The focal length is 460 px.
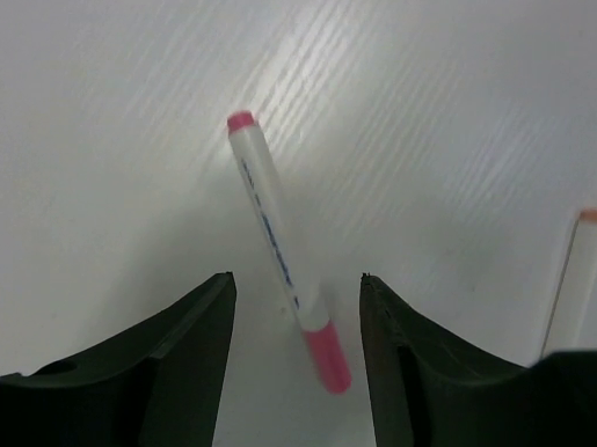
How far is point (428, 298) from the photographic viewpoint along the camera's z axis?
19.7 centimetres

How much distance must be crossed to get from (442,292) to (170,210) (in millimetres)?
121

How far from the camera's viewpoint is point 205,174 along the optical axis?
183 millimetres

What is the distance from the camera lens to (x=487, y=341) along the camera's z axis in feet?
0.662

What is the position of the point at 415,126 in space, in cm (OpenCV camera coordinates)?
(4.9, -4.1, 19.0)

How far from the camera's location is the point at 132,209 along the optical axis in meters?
0.182

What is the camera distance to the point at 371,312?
105 mm

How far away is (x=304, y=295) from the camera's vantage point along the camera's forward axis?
190mm

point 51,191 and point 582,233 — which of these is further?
point 582,233

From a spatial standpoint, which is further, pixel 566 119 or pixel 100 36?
pixel 566 119

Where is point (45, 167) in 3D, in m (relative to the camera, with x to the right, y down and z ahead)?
(-0.097, -0.022, 0.177)

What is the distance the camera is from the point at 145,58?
177mm

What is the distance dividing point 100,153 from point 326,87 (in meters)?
0.093

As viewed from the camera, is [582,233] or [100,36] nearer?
[100,36]

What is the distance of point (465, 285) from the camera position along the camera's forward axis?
0.199 meters

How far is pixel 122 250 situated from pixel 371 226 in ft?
0.335

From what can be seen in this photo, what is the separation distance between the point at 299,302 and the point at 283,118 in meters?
0.076

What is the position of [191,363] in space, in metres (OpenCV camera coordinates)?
(-0.022, 0.029, 0.095)

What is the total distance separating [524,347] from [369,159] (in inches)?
4.47

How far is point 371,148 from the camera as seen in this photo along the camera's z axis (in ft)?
0.621

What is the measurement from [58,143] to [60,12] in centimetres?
4.9
